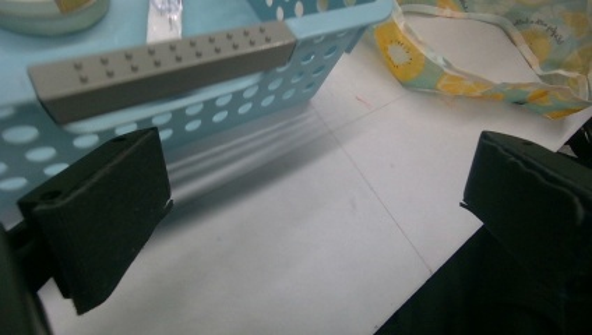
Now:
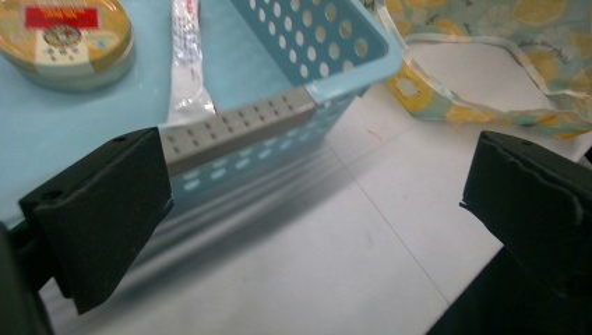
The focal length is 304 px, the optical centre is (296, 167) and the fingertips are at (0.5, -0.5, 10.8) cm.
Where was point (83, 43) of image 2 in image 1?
out of view
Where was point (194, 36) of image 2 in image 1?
out of view
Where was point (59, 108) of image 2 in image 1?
[24, 51]
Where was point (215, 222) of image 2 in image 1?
[190, 180]
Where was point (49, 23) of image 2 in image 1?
out of view
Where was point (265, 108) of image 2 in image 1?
[240, 36]
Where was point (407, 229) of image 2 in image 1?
[392, 197]
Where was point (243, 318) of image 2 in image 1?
[214, 278]
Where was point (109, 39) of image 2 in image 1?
out of view
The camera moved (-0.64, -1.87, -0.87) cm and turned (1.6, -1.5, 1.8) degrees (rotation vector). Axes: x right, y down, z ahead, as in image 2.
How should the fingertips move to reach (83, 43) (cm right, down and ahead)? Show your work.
Same point in image 1: out of view, so can't triangulate
Depth by eye ≈ 17.3 cm
Right of the camera ≈ -12.3 cm
Down from the camera ≈ -7.2 cm
From the fingertips = (right, down, depth) - fingertips = (-12.3, -7.2, 17.3) - (0.5, -0.5, 10.8) = (-12.8, -6.7, 6.5) cm
Would closing now pinch that exact spot? no
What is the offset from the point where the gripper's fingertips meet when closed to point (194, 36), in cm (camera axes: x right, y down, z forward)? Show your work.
Same point in image 1: out of view, so can't triangulate
Depth by eye ≈ 20.2 cm
Right of the camera = (x - centre x) × depth / focal length = (194 - 296) × 20.2 / 304 = -6.8 cm
Down from the camera = (y - centre y) × depth / focal length = (36 - 167) × 20.2 / 304 = -8.7 cm
From the fingertips = (right, down, depth) - fingertips = (-6.8, -8.7, 20.2) - (0.5, -0.5, 10.8) = (-7.3, -8.2, 9.4) cm
Would closing now pinch that exact spot? no
